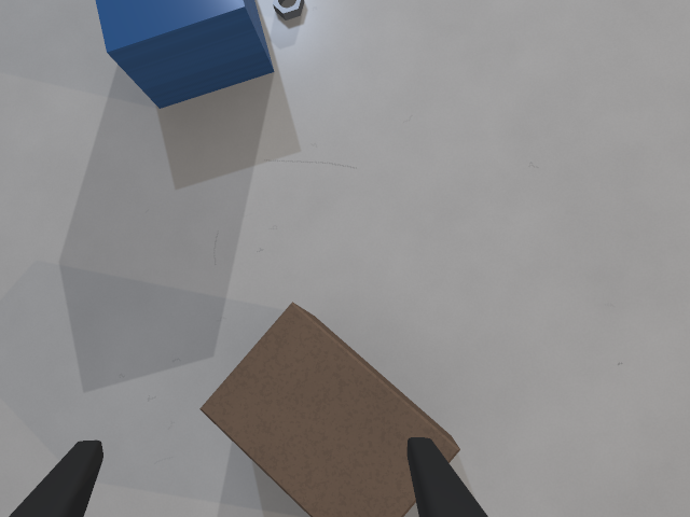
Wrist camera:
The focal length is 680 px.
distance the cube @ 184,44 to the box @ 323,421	161 mm.
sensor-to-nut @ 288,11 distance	317 mm.
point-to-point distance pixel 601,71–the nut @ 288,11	143 mm.
